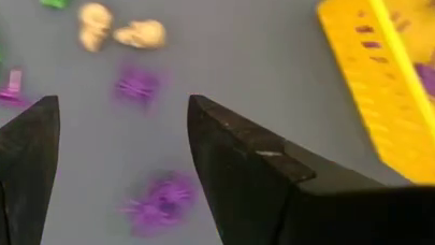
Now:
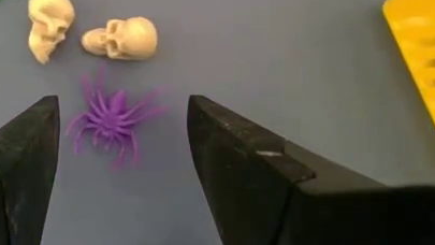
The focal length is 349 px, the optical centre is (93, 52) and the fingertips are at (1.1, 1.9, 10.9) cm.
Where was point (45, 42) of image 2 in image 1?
[94, 38]
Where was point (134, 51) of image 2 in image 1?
[150, 42]
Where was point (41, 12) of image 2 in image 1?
[90, 19]
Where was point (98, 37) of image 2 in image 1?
[124, 33]
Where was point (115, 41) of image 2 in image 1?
[136, 36]
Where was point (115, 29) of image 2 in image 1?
[135, 28]
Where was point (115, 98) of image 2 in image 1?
[139, 73]
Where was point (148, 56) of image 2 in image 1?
[160, 46]
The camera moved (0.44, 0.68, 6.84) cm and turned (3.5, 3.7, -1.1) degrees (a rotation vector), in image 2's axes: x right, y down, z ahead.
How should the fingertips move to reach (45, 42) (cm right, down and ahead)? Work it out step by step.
Match in image 1: (94, 38)
Lens distortion: small
Corrected for the turn = (94, 38) rotated by (-3.5, -3.7, 1.1) degrees = (71, 59)
Parallax in x = 71 − 45 = 26 px
Pixels from centre = 71 − 93 = -22 px
Depth = (focal length × move right − pixels from centre × move ahead) / parallax = (349 × 0.44 − (-22) × 6.84) / 26 = (153.56 − (-150.48)) / 26 = 304.04 / 26 = 11.7 cm
Right of the camera = (x − centre x) × depth / focal length = (45 − 93) × 11.7 / 349 = -1.6 cm
Down from the camera = (y − centre y) × depth / focal length = (42 − 52) × 11.7 / 349 = -0.3 cm
From the fingertips = (right, down, depth) − fingertips = (-1.6, -0.3, 11.7) − (1.1, 1.9, 10.9) = (-2.7, -2.2, 0.8) cm
Is that point where the fingertips would close? maybe
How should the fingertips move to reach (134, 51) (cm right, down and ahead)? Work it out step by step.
Match in image 1: (150, 42)
Lens distortion: small
Corrected for the turn = (150, 42) rotated by (-3.5, -3.7, 1.1) degrees = (127, 64)
Parallax in y = 64 − 51 = 13 px
Pixels from centre = 64 − 52 = 12 px
Depth = (focal length × move down − pixels from centre × move ahead) / parallax = (349 × 0.68 − 12 × 6.84) / 13 = (237.32 − 82.08) / 13 = 155.24 / 13 = 11.9 cm
Right of the camera = (x − centre x) × depth / focal length = (134 − 93) × 11.9 / 349 = 1.4 cm
Down from the camera = (y − centre y) × depth / focal length = (51 − 52) × 11.9 / 349 = 0.0 cm
From the fingertips = (right, down, depth) − fingertips = (1.4, 0.0, 11.9) − (1.1, 1.9, 10.9) = (0.3, -1.9, 1.0) cm
Is that point where the fingertips would close? no
